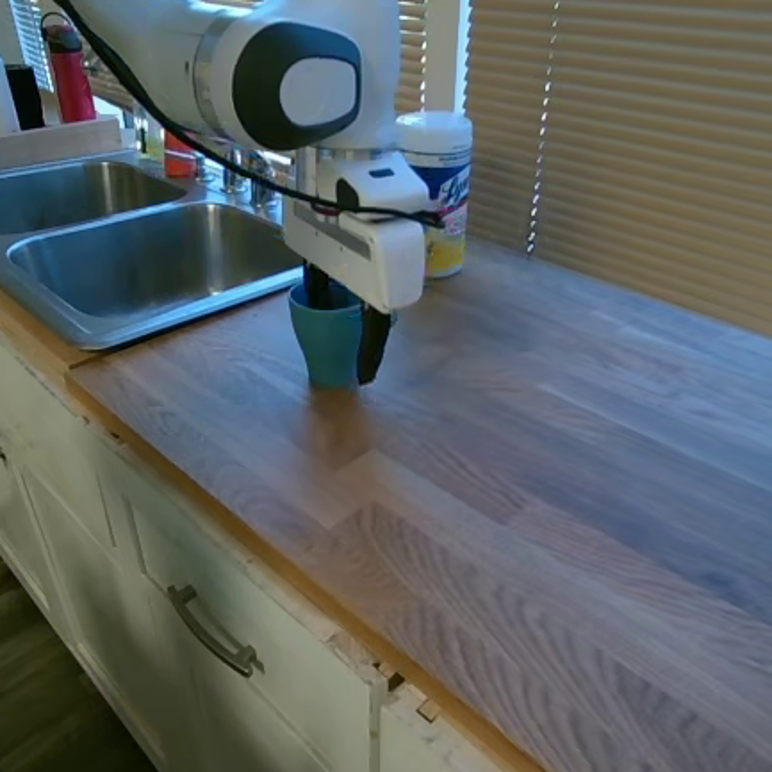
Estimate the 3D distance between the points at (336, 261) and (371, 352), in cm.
8.9
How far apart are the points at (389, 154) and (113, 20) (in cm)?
22.4
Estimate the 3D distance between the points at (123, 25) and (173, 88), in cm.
5.3
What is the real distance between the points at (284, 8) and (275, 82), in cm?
5.8
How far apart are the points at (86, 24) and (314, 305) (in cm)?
31.4
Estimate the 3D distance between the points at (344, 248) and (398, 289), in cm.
7.4
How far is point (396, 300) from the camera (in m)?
0.575
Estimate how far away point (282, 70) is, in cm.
46.5
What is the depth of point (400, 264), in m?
0.563
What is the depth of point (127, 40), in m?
0.511
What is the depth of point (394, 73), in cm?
55.2
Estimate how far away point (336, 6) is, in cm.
49.9
